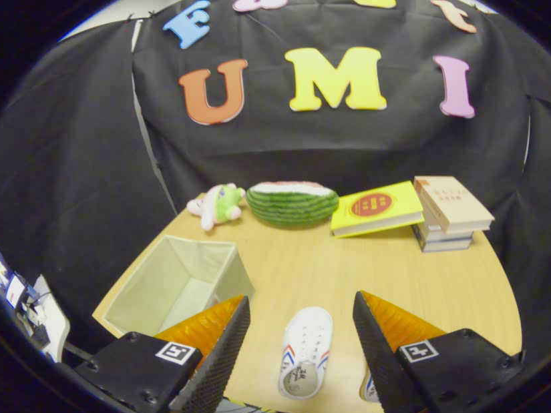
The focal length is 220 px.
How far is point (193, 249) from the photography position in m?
0.45

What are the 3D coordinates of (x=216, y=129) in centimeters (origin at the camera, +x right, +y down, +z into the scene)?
(-26.7, -39.5, 89.8)

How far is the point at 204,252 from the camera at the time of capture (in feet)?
1.45

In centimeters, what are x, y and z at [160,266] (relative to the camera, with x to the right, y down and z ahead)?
(-26.4, 15.0, 43.0)

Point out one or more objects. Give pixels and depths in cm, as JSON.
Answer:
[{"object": "small white shoe", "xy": [306, 352], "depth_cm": 28.6}, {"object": "wooden table", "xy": [438, 289], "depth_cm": 37.4}, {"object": "watermelon-shaped cushion", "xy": [293, 203], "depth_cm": 63.5}, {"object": "small plush toy", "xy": [217, 205], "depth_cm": 73.9}, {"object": "pale fabric storage box", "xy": [177, 285], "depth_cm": 47.8}, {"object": "yellow book", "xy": [376, 209], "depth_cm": 57.9}]

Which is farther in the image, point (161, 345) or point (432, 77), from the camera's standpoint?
point (432, 77)

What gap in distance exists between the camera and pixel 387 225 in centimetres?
54.3

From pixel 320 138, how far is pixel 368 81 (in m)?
0.32

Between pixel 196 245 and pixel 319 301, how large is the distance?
30.0 cm

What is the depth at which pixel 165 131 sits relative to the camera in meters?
0.97

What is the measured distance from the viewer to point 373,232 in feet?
2.05

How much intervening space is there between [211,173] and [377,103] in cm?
80.4

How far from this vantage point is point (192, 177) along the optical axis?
109.4 cm

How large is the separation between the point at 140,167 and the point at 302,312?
1.12m

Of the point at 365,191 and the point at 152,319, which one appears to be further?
the point at 365,191

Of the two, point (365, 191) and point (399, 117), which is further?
point (365, 191)

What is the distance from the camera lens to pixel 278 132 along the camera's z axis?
82.6 cm

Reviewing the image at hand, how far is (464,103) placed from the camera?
50.5cm
